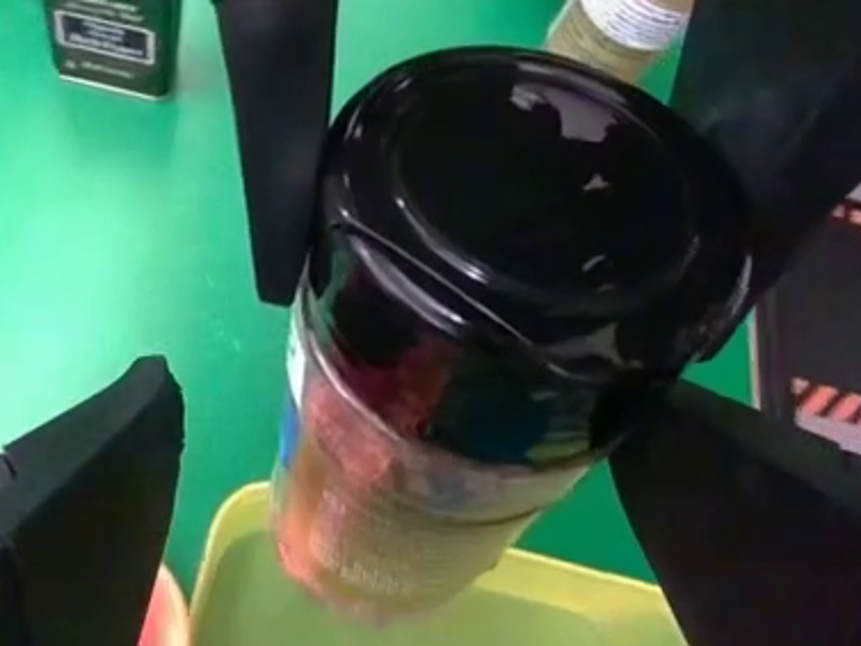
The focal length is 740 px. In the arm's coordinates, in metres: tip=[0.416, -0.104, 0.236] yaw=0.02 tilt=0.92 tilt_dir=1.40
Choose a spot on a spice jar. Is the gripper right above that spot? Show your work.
Spice jar: pixel (521, 284)
Where the gripper would land: (390, 395)
Gap right in the image: about -0.003 m
Gap up in the image: about -0.008 m (measured in the arm's xy plane; from this camera angle, the point appears above the landing spot)
Image right, in the arm's axes = (cos(yaw), sin(yaw)) = (cos(0.02), sin(0.02)) = (1.000, 0.020)
Image up, in the arm's axes = (-sin(yaw), cos(yaw)) = (-0.020, 1.000)
Move = gap right * image right + gap up * image up = -0.003 * (1.000, 0.020) + (-0.008) * (-0.020, 1.000) = (-0.003, -0.008) m
Target = tip + move = (0.416, -0.104) + (-0.003, -0.008) = (0.413, -0.112) m
Distance to move = sqrt((-0.003)^2 + (-0.008)^2) = 0.009 m
Lined up (within 0.02 m)? 0.009 < 0.02, so yes
